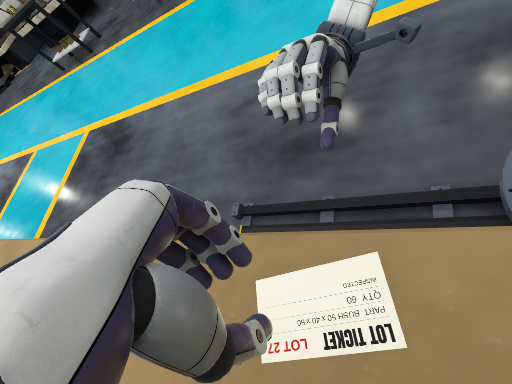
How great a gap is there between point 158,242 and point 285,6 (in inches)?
96.79

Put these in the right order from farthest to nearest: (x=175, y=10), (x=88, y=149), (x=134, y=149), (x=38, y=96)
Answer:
(x=38, y=96), (x=175, y=10), (x=88, y=149), (x=134, y=149)

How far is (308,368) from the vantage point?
0.246 meters

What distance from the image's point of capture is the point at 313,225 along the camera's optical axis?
123.0 centimetres

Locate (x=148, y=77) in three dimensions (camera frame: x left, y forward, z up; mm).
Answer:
(1057, 2871, 1126)

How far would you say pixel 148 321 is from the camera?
8.9 centimetres

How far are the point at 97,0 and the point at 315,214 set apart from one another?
698.8 cm

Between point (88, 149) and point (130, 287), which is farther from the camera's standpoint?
point (88, 149)

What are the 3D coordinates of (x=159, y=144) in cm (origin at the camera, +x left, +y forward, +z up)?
(73.2, 221.5, 36.0)

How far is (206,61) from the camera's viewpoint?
94.31 inches

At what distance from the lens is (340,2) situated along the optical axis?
43.9 centimetres

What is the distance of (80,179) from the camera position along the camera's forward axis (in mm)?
2671

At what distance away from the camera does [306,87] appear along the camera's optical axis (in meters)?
0.275

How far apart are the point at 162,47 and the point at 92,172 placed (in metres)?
1.469

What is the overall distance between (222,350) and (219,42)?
104.97 inches

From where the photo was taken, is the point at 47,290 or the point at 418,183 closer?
the point at 47,290

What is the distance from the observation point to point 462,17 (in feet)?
4.337

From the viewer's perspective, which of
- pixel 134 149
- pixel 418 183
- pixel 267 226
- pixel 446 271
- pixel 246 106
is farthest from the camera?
pixel 134 149

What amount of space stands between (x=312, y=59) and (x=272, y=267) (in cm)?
21.0

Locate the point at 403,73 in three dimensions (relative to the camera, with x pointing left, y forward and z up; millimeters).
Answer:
(-685, 1356, 551)

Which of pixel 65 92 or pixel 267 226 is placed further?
pixel 65 92

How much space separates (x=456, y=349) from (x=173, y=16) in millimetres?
3821

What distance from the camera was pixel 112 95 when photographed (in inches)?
124.67
